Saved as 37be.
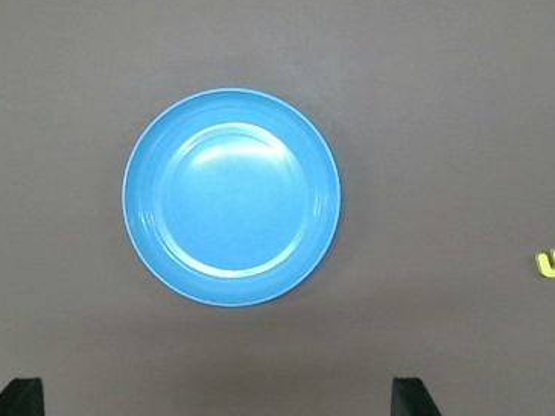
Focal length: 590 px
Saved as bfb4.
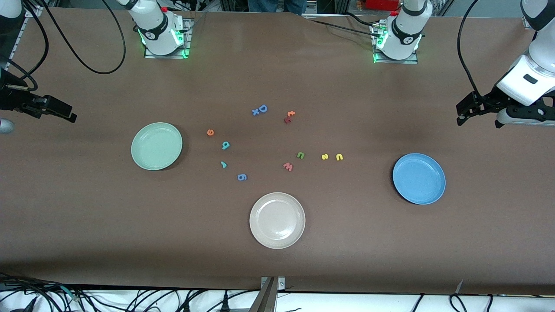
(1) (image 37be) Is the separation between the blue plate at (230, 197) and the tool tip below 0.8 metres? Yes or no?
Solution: yes
